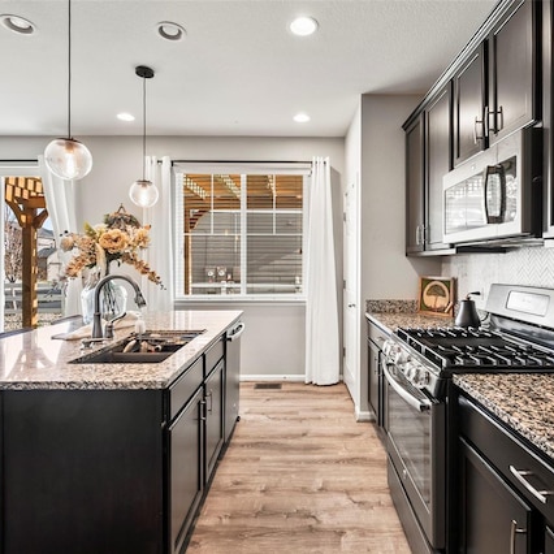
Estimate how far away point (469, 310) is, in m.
2.46
